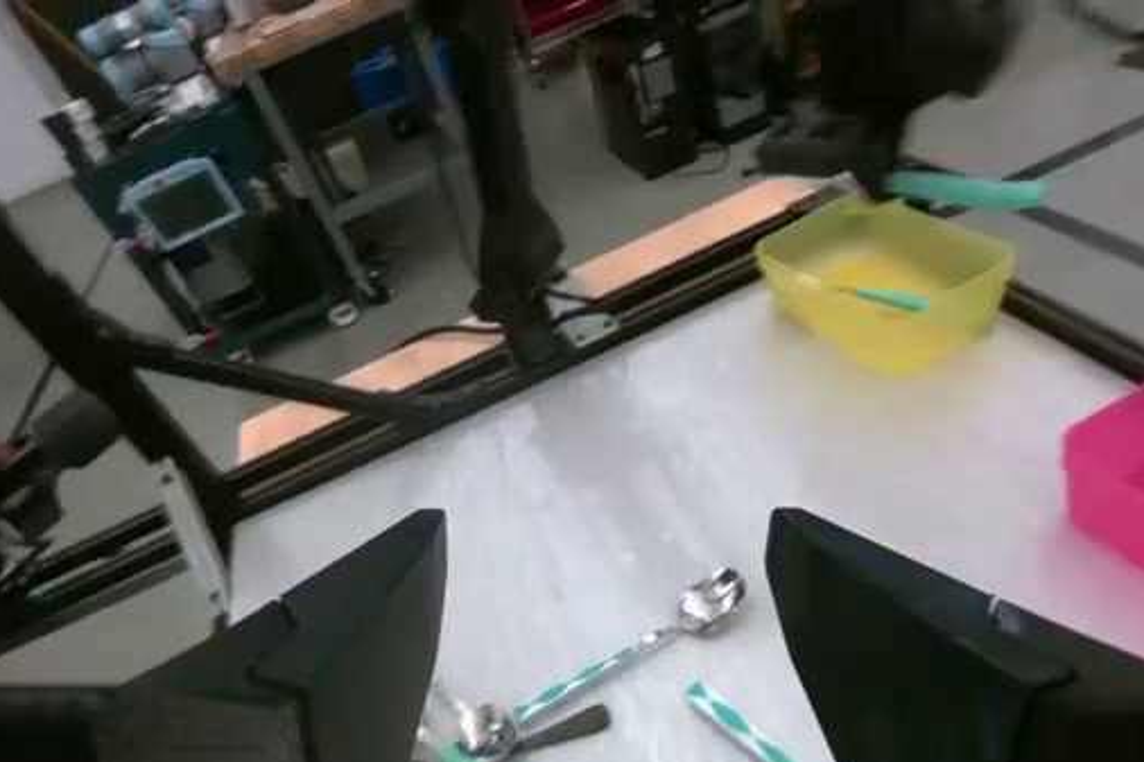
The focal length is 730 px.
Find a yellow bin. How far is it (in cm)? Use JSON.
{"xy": [880, 247], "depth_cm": 69.5}
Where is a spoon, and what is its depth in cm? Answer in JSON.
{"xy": [708, 600], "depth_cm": 48.7}
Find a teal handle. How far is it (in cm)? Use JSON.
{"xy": [980, 193], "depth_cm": 46.2}
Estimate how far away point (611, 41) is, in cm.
285.4
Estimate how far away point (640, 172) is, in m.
3.016
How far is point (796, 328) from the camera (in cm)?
68.3
